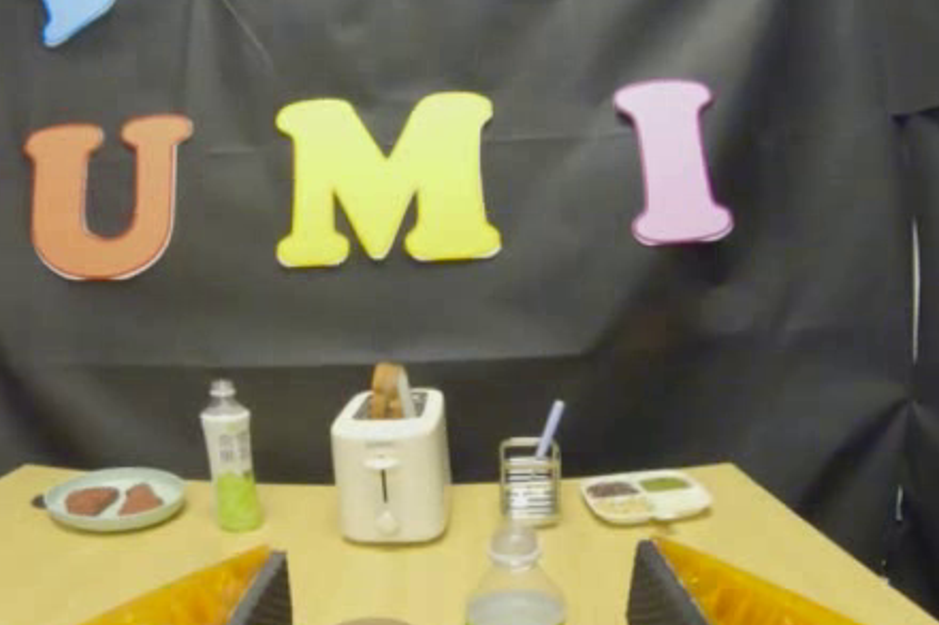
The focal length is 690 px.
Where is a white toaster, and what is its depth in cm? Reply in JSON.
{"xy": [391, 466], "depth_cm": 72.9}
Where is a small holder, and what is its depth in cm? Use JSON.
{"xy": [532, 476], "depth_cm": 78.2}
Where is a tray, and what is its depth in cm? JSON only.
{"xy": [645, 495], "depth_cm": 79.7}
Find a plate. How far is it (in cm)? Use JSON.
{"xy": [116, 498], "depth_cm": 80.6}
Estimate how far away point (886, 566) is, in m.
1.003
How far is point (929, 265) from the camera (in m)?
0.970
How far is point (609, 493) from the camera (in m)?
0.817
